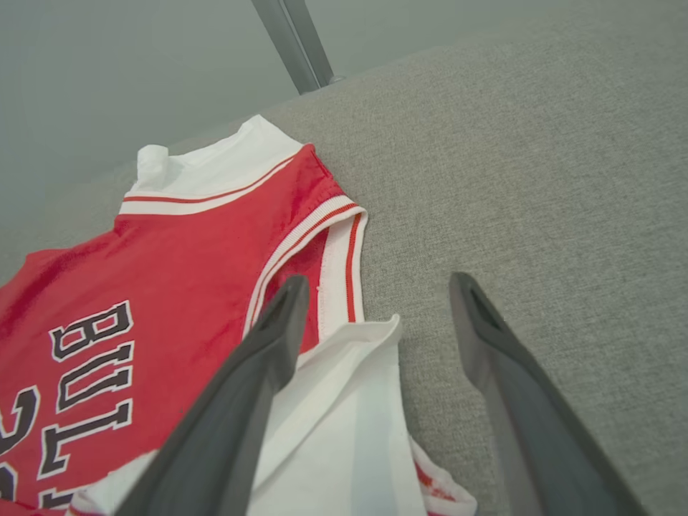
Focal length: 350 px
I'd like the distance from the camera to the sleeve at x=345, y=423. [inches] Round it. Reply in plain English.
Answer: Relative to the camera, the sleeve at x=345, y=423 sits at a depth of 5in.
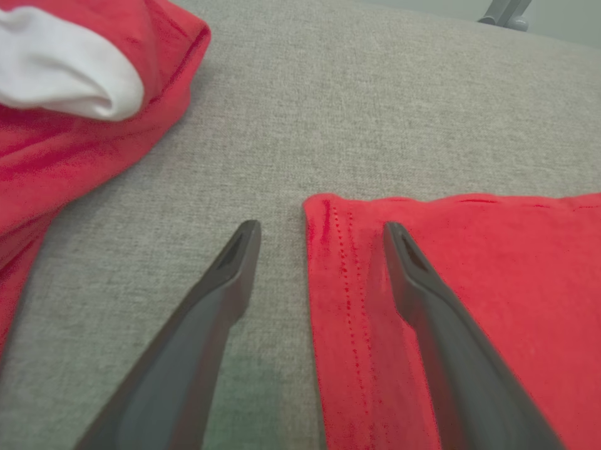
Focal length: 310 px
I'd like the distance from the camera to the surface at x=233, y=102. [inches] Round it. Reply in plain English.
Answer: Relative to the camera, the surface at x=233, y=102 sits at a depth of 6in.
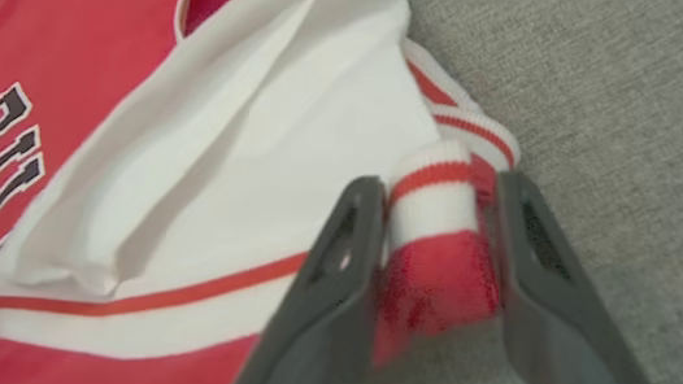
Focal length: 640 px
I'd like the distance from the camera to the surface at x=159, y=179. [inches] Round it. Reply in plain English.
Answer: Relative to the camera, the surface at x=159, y=179 sits at a depth of 6in.
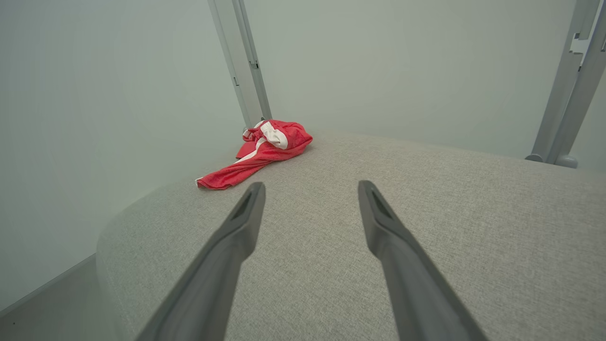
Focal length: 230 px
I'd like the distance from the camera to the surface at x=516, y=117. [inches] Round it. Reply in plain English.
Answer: Relative to the camera, the surface at x=516, y=117 sits at a depth of 21in.
